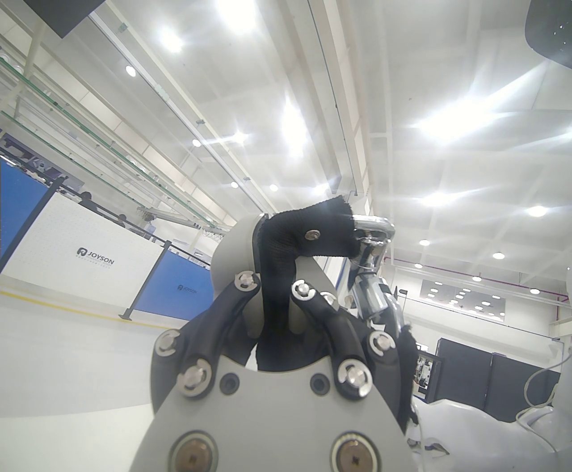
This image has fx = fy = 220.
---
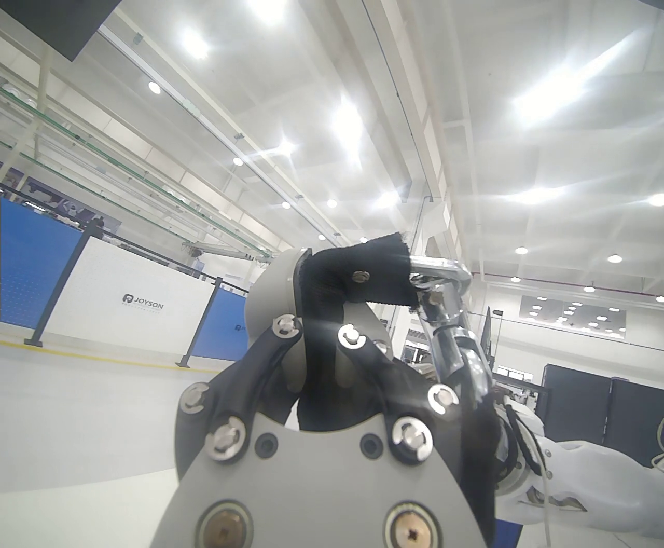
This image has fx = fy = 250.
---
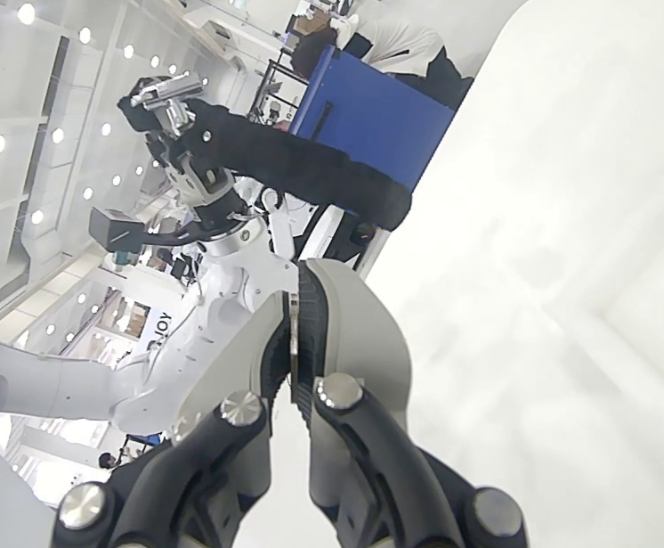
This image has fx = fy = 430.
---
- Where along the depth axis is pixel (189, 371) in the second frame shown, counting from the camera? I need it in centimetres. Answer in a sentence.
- The estimated depth of pixel (189, 371) in the second frame shown from the camera is 297 cm.
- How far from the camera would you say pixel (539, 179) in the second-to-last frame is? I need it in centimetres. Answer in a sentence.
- From the lens, pixel (539, 179) in the second-to-last frame is about 662 cm away.
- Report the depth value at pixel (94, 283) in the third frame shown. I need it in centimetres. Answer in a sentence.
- From the lens, pixel (94, 283) in the third frame shown is about 619 cm away.
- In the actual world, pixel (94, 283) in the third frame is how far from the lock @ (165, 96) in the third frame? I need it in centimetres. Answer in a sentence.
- The real-world distance between pixel (94, 283) in the third frame and the lock @ (165, 96) in the third frame is approximately 679 cm.
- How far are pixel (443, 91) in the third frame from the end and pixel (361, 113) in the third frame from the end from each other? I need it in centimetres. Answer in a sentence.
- The straight-line distance between pixel (443, 91) in the third frame from the end and pixel (361, 113) in the third frame from the end is 212 cm.
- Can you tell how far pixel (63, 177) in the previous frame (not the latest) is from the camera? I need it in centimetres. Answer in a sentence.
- In camera coordinates, pixel (63, 177) in the previous frame (not the latest) has a depth of 595 cm.
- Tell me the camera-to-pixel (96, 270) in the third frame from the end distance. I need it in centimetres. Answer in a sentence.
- The distance between the lens and pixel (96, 270) in the third frame from the end is 246 cm.
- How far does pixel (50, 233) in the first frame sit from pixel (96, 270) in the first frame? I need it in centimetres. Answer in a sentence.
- The straight-line distance between pixel (96, 270) in the first frame and pixel (50, 233) in the first frame is 62 cm.
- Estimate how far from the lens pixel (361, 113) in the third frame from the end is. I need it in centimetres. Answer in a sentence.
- Pixel (361, 113) in the third frame from the end has a depth from the camera of 626 cm.
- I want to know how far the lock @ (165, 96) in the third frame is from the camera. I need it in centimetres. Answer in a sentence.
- The distance between the lens and the lock @ (165, 96) in the third frame is 36 cm.
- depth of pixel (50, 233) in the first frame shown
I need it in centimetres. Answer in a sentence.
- Seen from the camera, pixel (50, 233) in the first frame shown lies at a depth of 206 cm.
